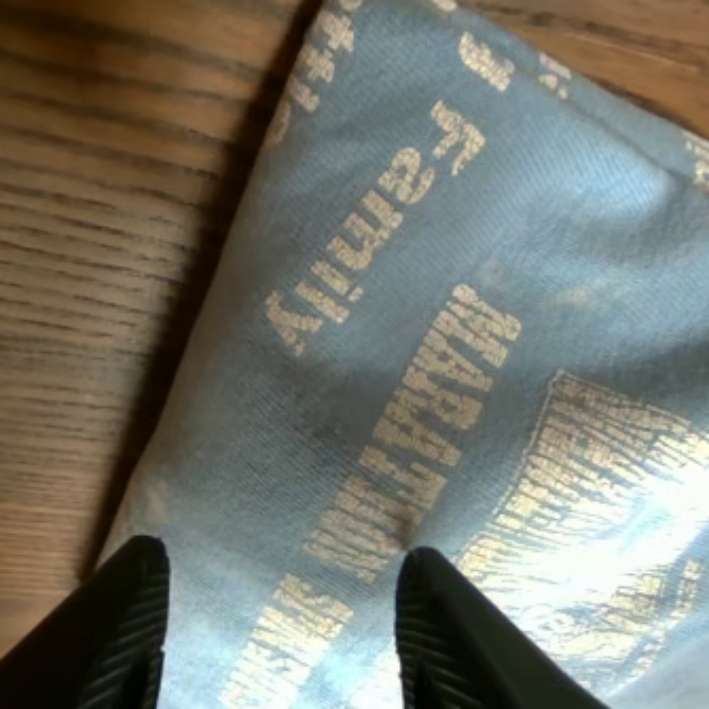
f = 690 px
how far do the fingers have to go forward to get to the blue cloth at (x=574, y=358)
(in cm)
3 cm
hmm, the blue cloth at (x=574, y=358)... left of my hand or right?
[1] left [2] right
2
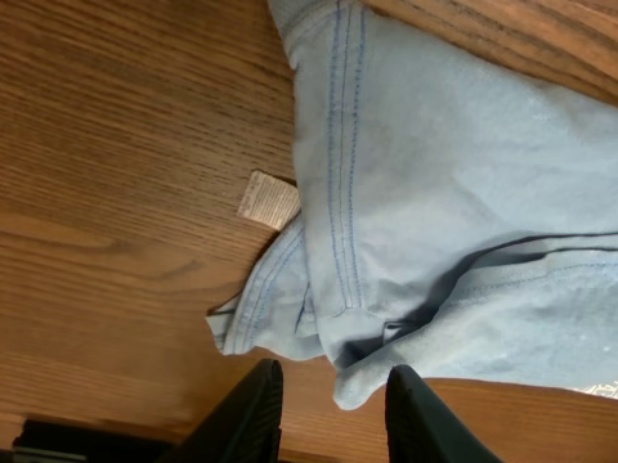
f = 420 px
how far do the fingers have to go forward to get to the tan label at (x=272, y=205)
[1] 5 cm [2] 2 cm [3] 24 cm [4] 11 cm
4
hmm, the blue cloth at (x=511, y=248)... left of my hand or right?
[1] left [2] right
2
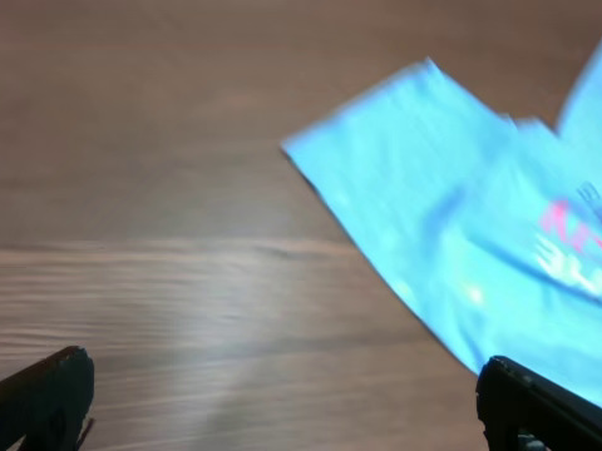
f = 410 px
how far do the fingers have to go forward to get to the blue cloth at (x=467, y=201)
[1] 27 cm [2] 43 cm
1
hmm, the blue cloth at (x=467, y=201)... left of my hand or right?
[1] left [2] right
2
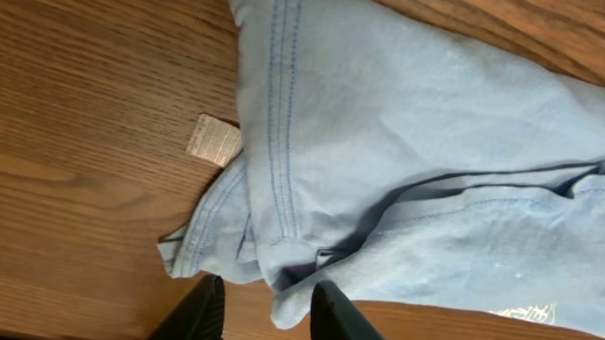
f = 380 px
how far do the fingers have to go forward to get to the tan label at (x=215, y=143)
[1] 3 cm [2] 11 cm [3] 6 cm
2
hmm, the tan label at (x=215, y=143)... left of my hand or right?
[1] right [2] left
2
